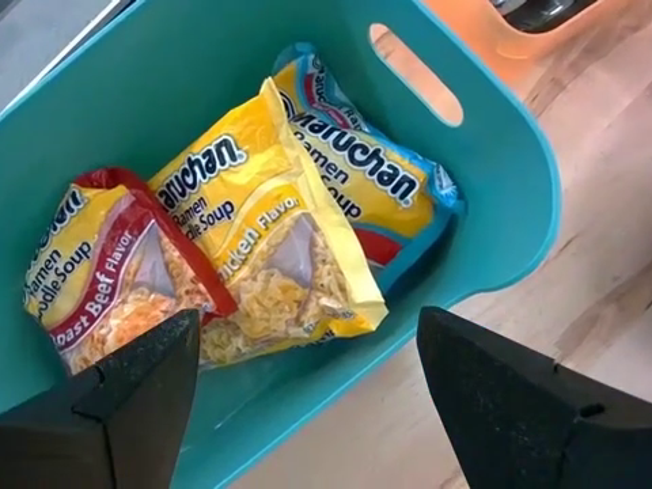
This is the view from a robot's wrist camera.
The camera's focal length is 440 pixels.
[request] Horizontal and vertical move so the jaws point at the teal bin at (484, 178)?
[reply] 3.4 in to the right, 0.7 in up
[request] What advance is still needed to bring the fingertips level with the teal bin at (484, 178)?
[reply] 3.9 in
